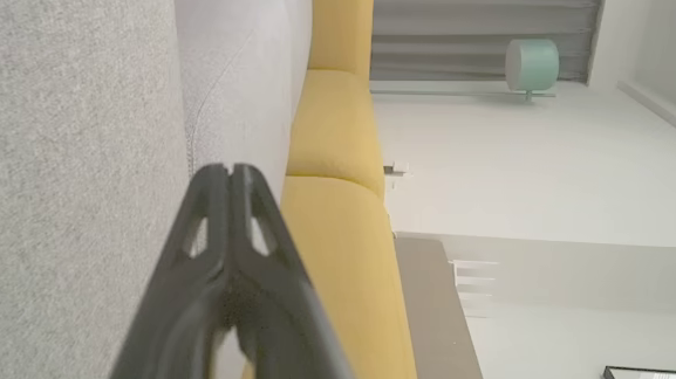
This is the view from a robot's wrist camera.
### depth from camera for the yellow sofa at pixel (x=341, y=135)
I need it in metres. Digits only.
2.09

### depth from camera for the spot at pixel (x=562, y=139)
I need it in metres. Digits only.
3.05

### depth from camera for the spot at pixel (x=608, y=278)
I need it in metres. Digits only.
2.23

